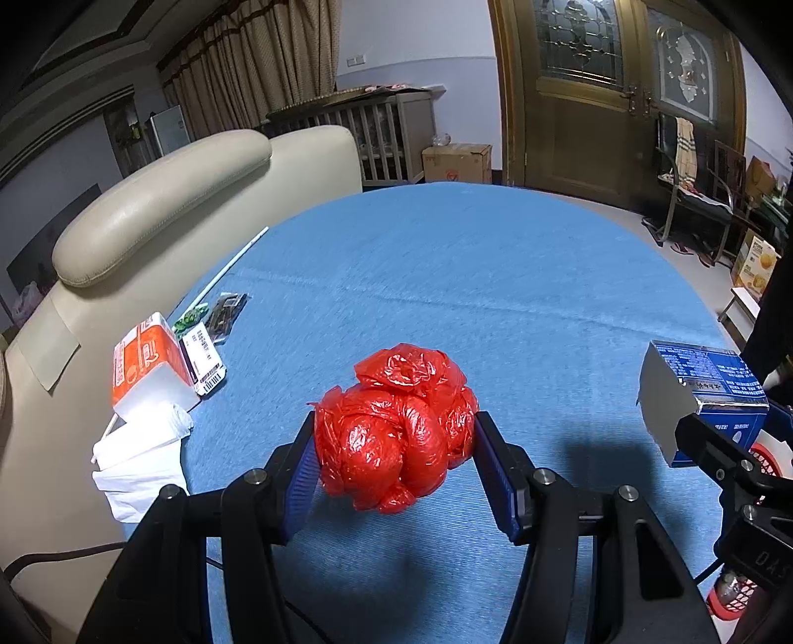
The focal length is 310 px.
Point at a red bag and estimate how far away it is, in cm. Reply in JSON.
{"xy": [389, 437], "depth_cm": 9.6}
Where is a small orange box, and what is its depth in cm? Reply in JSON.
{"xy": [149, 367], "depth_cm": 22.2}
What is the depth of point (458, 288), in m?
0.35
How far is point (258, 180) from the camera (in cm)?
55.0
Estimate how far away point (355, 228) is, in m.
0.51
